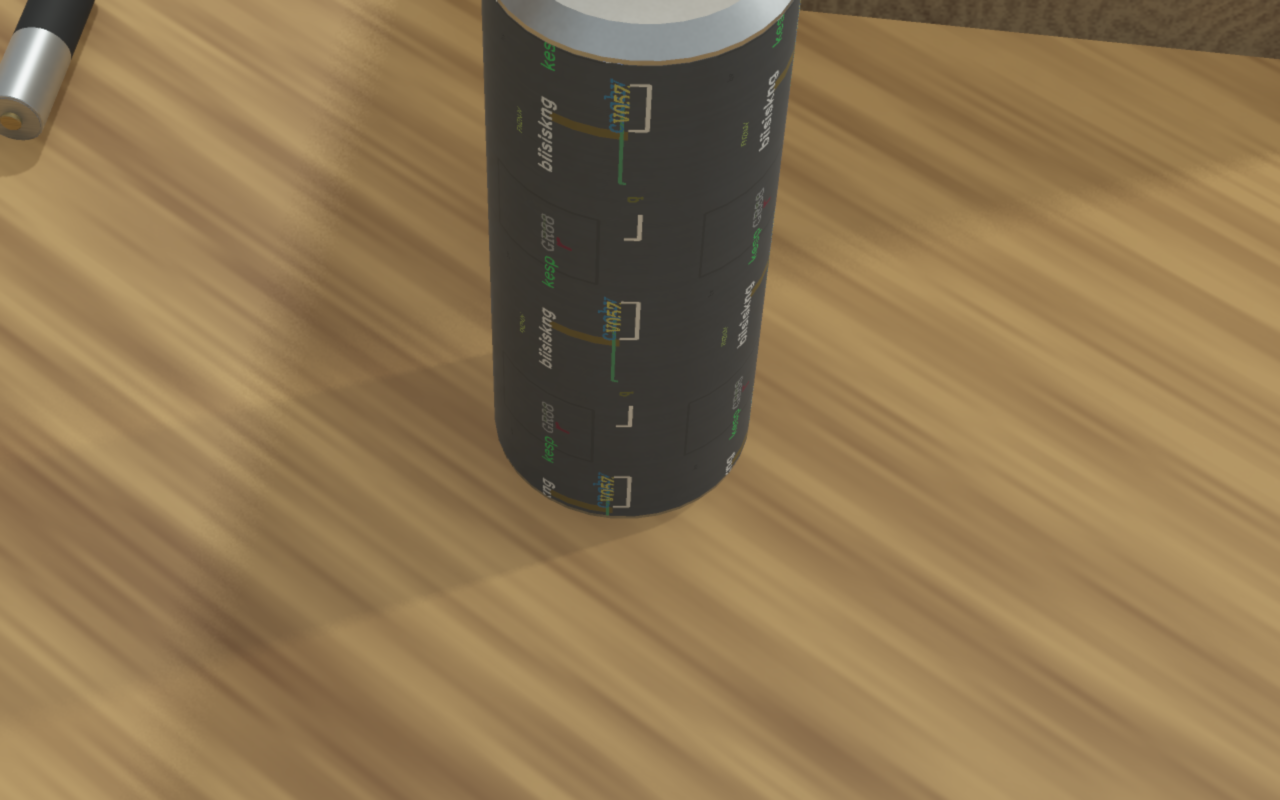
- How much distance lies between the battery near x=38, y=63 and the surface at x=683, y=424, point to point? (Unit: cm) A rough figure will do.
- Roughly 19 centimetres.
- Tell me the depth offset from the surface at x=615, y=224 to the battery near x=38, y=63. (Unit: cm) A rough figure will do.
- Roughly 13 centimetres.
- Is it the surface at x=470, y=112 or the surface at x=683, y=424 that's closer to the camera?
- The surface at x=683, y=424.
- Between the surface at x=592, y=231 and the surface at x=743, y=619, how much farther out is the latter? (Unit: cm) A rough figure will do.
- Roughly 6 centimetres.
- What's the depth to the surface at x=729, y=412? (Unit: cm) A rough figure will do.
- Roughly 43 centimetres.
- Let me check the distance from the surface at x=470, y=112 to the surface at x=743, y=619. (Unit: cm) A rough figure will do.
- Roughly 15 centimetres.
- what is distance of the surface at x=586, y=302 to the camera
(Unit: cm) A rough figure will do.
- Roughly 39 centimetres.
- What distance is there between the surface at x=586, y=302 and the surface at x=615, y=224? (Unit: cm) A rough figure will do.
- Roughly 2 centimetres.
